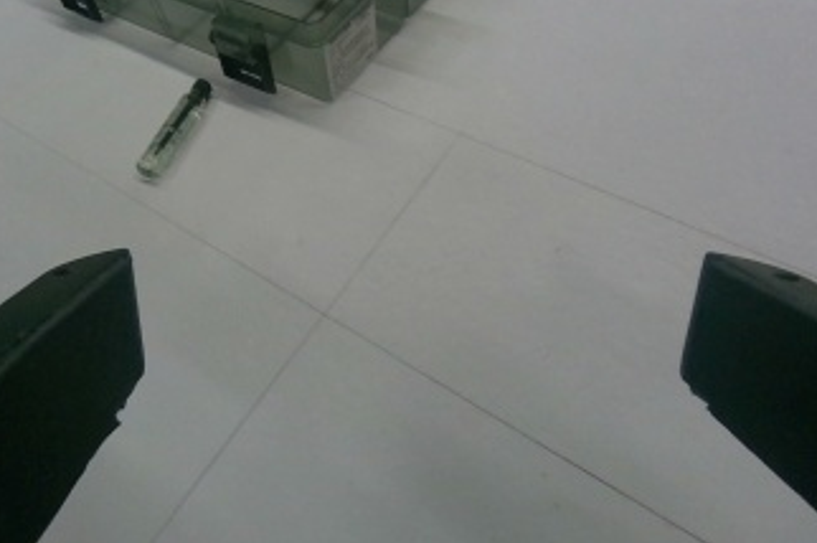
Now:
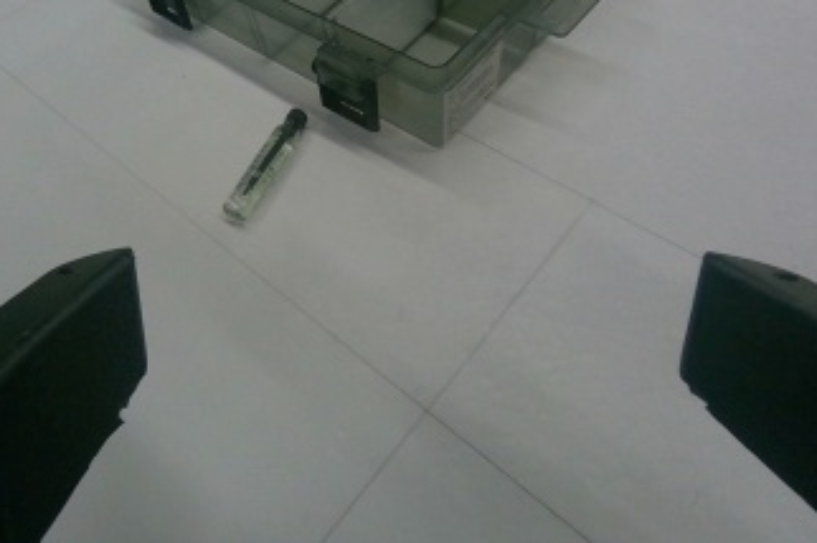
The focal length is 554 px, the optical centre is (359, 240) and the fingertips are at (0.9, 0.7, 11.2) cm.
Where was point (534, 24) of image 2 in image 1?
out of view
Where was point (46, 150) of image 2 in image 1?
out of view
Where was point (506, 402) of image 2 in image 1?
[391, 299]
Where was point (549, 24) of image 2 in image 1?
out of view
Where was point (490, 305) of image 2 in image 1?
[377, 225]
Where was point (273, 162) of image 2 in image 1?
[182, 126]
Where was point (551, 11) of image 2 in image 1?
out of view
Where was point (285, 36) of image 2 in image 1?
[190, 21]
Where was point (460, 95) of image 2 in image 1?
[340, 51]
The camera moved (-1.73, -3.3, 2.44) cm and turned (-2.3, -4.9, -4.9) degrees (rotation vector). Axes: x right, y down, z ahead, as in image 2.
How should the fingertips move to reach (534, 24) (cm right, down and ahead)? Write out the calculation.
Same point in image 1: out of view, so can't triangulate
Depth by eye ≈ 19.3 cm
Right of the camera = (x − centre x) × depth / focal length = (534 − 359) × 19.3 / 554 = 6.1 cm
Down from the camera = (y − centre y) × depth / focal length = (24 − 240) × 19.3 / 554 = -7.5 cm
From the fingertips = (right, down, depth) − fingertips = (6.1, -7.5, 19.3) − (0.9, 0.7, 11.2) = (5.2, -8.2, 8.1) cm
Is that point where the fingertips would close? no
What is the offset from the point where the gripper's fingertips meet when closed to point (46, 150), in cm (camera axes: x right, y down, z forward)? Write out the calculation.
Same point in image 1: out of view, so can't triangulate
Depth by eye ≈ 23.9 cm
Right of the camera = (x − centre x) × depth / focal length = (46 − 359) × 23.9 / 554 = -13.5 cm
Down from the camera = (y − centre y) × depth / focal length = (150 − 240) × 23.9 / 554 = -3.9 cm
From the fingertips = (right, down, depth) − fingertips = (-13.5, -3.9, 23.9) − (0.9, 0.7, 11.2) = (-14.4, -4.6, 12.7) cm
Is that point where the fingertips would close? no
